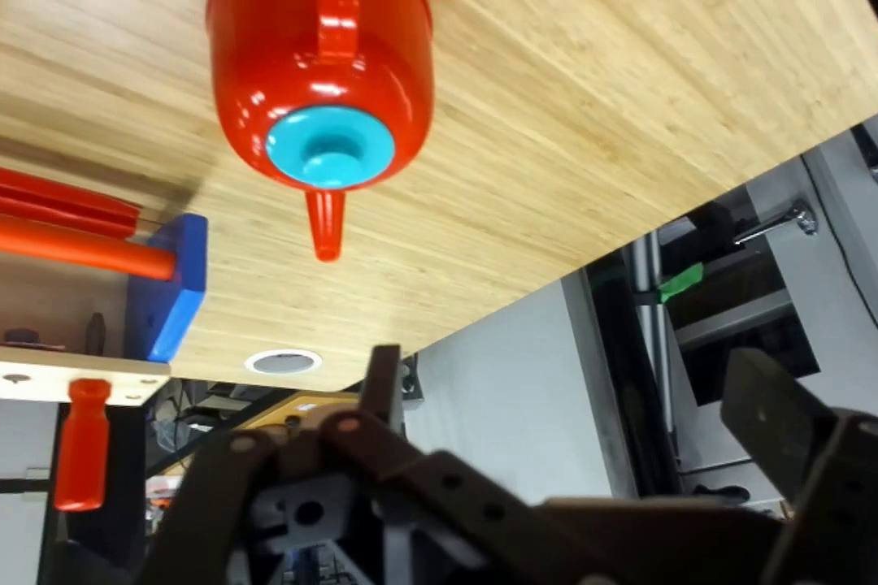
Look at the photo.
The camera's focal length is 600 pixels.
(1) Which way should the handle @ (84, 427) slide to reach the nearer side edge of the photo, left or right?
Solution: left
(2) Which side of centre, right or left, is the only one the handle is absent from?
Solution: right
